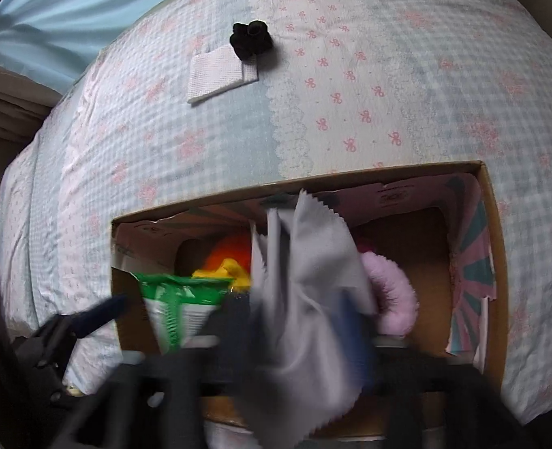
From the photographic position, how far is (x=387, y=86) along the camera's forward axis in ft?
0.717

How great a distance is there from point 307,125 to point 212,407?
10.94 inches

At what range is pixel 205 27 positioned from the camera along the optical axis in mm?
329

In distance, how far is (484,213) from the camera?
0.107m

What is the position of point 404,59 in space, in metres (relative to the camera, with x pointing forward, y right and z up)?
(0.213, 0.144, 0.193)

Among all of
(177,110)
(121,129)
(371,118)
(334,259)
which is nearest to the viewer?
(334,259)

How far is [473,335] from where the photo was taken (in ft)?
0.387

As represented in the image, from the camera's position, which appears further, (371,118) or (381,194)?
(371,118)

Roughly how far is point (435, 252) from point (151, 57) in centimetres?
56.0

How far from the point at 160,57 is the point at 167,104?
14.4 centimetres

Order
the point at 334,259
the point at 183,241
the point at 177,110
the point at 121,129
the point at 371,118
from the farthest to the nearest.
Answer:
the point at 121,129 > the point at 177,110 > the point at 183,241 > the point at 371,118 > the point at 334,259

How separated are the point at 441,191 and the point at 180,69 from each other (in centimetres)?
40.5

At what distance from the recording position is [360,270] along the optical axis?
0.414ft

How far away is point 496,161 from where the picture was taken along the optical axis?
0.557 ft

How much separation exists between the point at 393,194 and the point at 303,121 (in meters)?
0.145

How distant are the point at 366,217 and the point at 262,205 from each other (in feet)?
0.263

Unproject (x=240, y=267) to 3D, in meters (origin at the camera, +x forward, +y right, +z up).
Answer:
(0.194, -0.028, -0.034)

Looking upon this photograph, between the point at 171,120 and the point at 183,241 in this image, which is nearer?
the point at 183,241

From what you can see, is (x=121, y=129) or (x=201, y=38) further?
(x=121, y=129)

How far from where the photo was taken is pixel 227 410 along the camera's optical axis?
14.7 cm

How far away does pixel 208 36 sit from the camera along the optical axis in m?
0.321

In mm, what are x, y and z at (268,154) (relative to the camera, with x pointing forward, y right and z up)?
(260, -8, 75)

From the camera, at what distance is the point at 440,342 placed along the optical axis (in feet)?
0.543
